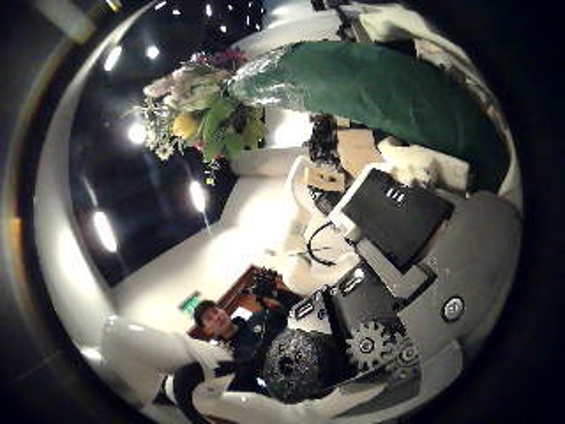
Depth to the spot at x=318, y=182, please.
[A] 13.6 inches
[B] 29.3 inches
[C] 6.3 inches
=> C
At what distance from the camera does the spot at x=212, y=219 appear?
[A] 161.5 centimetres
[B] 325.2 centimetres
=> B
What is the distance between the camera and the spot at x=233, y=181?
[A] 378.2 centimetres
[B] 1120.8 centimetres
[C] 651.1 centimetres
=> A
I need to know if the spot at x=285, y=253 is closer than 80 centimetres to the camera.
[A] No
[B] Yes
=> B
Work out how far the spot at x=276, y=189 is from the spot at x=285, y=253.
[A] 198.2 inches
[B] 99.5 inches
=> B
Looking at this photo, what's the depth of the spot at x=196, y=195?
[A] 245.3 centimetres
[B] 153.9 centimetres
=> A
